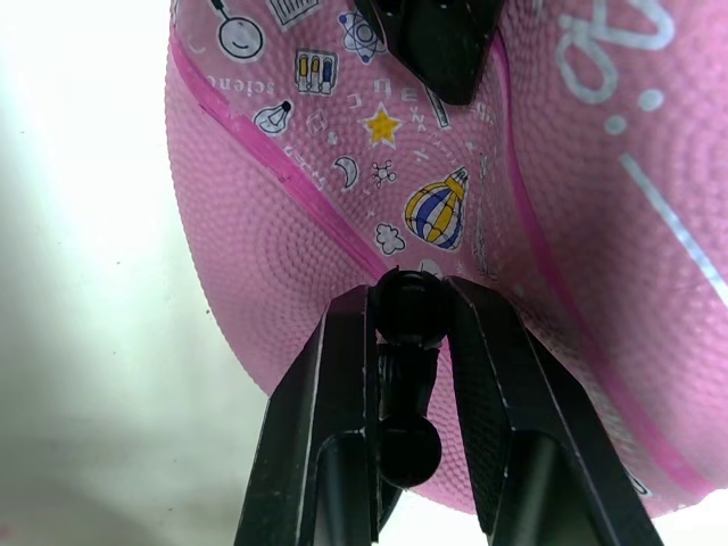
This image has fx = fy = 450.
Input: What's the camera's distance to the surface at column 313, row 87, in cm?
Output: 8.9 centimeters
Input: How far off is the surface at column 201, row 85 from whoever took this picture, in cm?
Output: 8.1 centimeters
Input: Give me the depth of the surface at column 306, row 57. I need it in cm.
Output: 8.4 centimeters
Input: Between the surface at column 313, row 87 and the surface at column 300, row 96, what's the distance, in cm?
Output: 0.3 centimeters
Input: Compute the depth of the surface at column 355, row 97 in camera coordinates. I need it in cm.
Output: 9.4 centimeters
